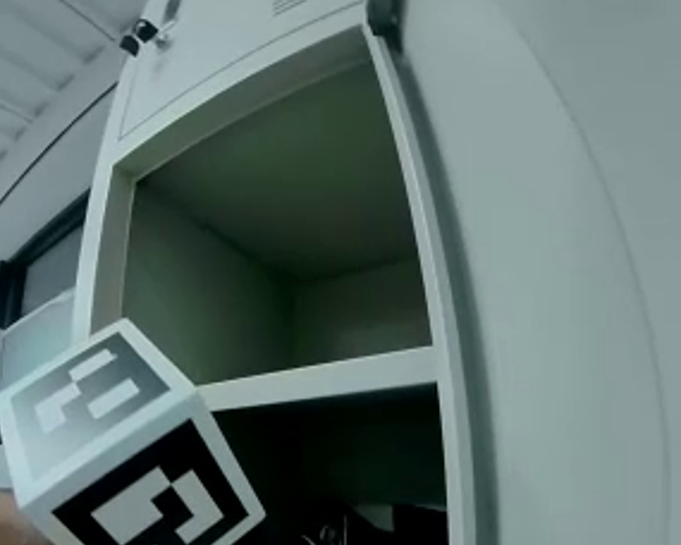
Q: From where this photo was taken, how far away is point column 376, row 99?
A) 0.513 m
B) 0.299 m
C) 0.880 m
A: B
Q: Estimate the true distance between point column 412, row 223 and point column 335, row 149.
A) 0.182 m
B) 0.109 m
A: A
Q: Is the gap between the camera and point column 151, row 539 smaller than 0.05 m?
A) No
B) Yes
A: A
